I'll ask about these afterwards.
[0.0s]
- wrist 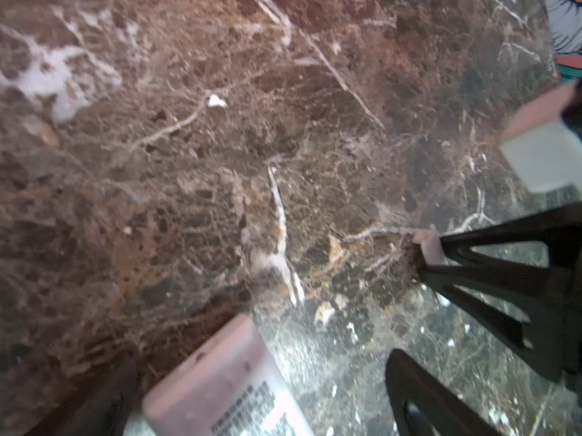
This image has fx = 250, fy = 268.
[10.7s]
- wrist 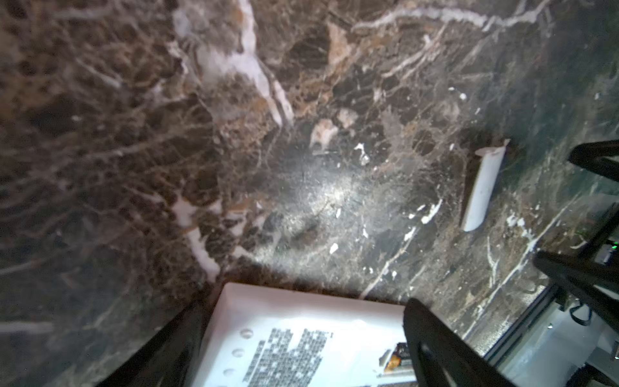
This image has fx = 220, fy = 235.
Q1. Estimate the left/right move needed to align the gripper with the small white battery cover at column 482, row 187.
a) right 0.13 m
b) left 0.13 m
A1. a

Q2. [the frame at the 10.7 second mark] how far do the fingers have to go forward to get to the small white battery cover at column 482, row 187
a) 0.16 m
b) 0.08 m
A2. b

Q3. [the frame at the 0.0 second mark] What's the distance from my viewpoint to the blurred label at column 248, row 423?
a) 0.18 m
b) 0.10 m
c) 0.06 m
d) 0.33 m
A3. b

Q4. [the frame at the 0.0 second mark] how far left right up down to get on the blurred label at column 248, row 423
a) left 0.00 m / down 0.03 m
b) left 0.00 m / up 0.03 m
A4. a

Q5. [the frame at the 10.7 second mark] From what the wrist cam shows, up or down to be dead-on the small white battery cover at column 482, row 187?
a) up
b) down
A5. a

